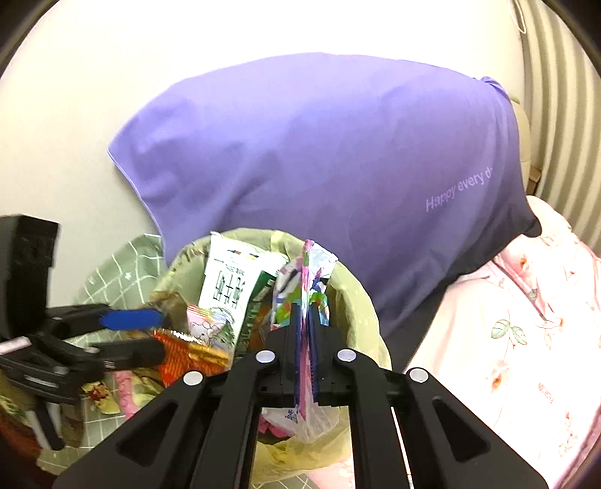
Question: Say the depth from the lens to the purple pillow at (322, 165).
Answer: Relative to the camera, the purple pillow at (322, 165) sits at a depth of 26.8 centimeters.

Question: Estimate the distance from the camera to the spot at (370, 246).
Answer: The spot at (370, 246) lies at roughly 36.0 centimeters from the camera.

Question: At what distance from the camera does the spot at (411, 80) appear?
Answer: The camera is separated from the spot at (411, 80) by 30.0 centimeters.

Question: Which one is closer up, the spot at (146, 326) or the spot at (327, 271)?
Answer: Between the spot at (146, 326) and the spot at (327, 271), the lens is nearest to the spot at (327, 271).

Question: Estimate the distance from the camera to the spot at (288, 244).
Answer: The estimated depth of the spot at (288, 244) from the camera is 20.5 centimeters.

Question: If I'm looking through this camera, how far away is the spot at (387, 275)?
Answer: The distance between the camera and the spot at (387, 275) comes out to 40.7 centimeters.

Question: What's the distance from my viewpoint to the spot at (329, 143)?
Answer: In camera coordinates, the spot at (329, 143) has a depth of 26.2 centimeters.

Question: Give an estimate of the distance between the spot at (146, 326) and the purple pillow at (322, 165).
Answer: The spot at (146, 326) and the purple pillow at (322, 165) are 25.8 centimeters apart.

